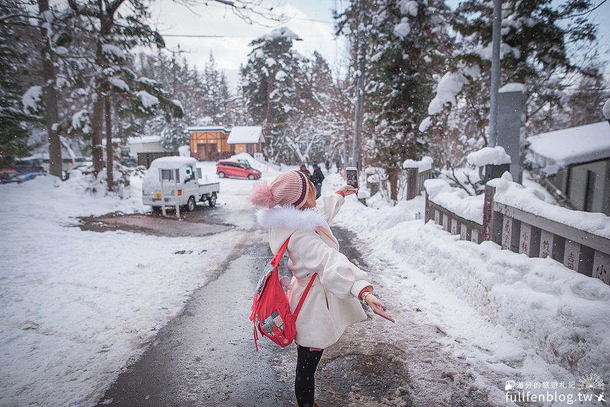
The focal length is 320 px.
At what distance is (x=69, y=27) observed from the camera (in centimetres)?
790

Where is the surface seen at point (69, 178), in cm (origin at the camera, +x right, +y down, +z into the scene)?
(-1100, -118, 1495)

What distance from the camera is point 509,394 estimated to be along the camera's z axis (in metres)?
2.56

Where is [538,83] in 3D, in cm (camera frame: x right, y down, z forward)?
(697, -359, 955)

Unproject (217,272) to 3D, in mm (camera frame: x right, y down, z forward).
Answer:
(-1647, 1291, 6031)

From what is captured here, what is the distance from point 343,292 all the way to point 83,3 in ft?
42.6

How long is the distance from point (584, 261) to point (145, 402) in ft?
12.9

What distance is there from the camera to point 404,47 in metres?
12.8

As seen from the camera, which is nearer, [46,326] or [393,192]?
[46,326]

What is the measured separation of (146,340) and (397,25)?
13.2 m

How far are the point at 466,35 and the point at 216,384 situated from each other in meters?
10.6

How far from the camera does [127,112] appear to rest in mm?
13906

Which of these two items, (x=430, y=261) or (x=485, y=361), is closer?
(x=485, y=361)

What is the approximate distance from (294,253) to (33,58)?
11609 millimetres

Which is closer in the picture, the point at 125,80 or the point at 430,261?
the point at 430,261

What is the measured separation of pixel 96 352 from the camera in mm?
3367

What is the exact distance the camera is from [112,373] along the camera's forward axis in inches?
119

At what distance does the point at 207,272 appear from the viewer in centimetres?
600

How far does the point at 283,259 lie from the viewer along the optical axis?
6.96 meters

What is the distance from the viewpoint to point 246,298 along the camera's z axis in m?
4.80

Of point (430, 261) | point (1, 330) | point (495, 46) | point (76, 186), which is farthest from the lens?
point (76, 186)

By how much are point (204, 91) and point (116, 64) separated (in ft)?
168

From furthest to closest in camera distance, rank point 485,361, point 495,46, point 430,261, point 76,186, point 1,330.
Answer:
point 76,186
point 495,46
point 430,261
point 1,330
point 485,361
